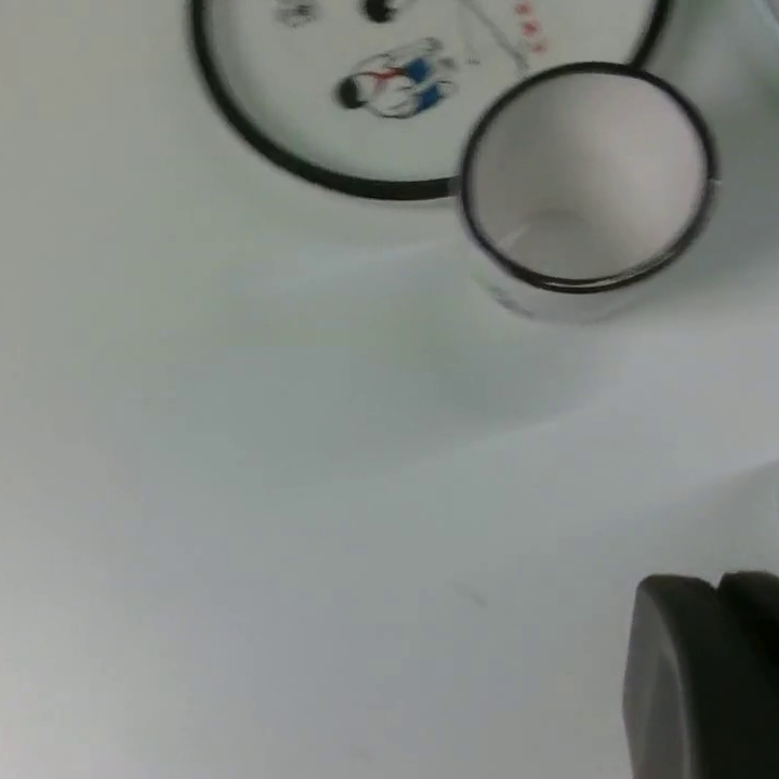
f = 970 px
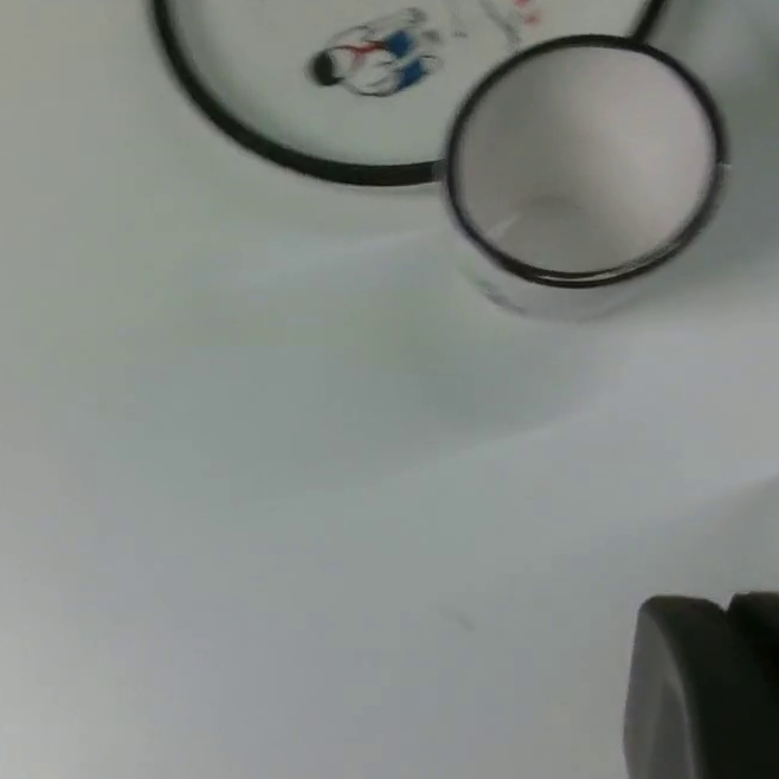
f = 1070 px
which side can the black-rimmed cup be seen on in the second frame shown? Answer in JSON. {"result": "right"}
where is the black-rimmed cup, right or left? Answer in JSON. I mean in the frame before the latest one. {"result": "right"}
